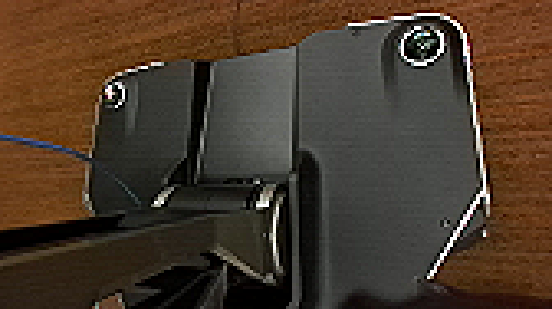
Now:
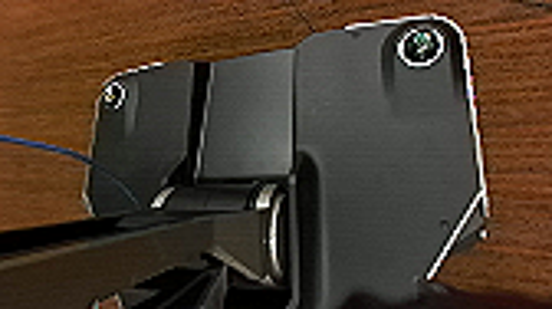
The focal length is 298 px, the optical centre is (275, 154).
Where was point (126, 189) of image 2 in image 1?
[128, 192]
